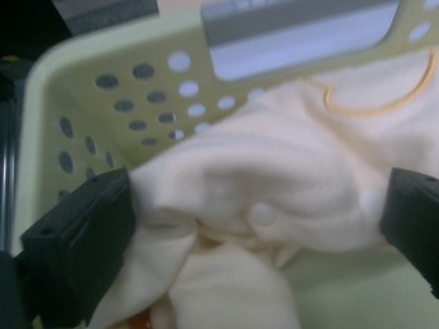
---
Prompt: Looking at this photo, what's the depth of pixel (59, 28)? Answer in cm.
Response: Roughly 95.8 cm

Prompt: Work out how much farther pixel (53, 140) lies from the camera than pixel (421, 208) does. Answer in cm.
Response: Roughly 3.0 cm

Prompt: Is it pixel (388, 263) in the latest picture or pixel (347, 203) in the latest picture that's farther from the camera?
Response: Pixel (388, 263) in the latest picture

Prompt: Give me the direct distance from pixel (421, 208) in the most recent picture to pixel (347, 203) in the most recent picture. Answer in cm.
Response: Roughly 1.8 cm

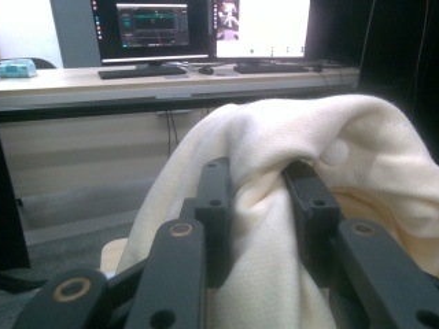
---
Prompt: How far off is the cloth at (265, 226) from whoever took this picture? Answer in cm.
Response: Roughly 7.9 cm

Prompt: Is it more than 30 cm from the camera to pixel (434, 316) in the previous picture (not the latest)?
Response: No

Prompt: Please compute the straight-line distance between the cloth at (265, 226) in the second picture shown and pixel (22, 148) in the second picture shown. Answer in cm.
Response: Roughly 148.3 cm

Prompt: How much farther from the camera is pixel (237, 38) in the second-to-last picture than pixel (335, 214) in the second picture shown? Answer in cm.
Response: 4.3 cm

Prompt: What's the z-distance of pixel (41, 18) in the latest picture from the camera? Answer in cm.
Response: Roughly 319.8 cm

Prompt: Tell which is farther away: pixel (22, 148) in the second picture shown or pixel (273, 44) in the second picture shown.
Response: Pixel (273, 44) in the second picture shown

